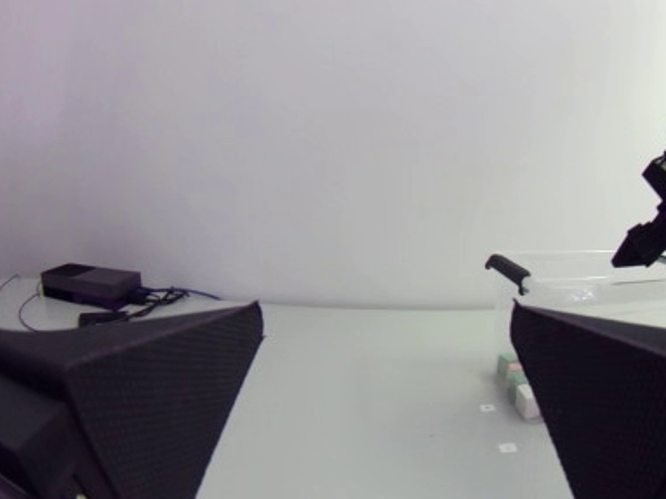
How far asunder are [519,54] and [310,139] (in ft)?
1.575

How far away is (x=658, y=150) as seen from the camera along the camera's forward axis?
68.5 centimetres

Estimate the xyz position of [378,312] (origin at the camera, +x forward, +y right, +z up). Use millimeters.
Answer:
(802, 91, -130)

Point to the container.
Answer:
[611, 284]

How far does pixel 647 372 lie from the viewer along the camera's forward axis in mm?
46

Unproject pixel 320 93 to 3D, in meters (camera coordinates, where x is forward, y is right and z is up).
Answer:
(0.752, -0.030, 0.314)

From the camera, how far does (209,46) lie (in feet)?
2.470

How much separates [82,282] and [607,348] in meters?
0.892

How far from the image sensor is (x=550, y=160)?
729 millimetres

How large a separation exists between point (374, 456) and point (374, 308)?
0.474 meters

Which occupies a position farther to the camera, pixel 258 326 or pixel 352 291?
pixel 352 291

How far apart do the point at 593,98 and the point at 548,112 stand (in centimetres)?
12.8

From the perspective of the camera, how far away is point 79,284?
28.57 inches

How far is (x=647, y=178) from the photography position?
0.340 m

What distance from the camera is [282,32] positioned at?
73.2cm

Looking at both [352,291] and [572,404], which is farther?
[352,291]

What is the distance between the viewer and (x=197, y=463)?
74 millimetres

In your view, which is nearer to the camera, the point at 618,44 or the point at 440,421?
the point at 440,421
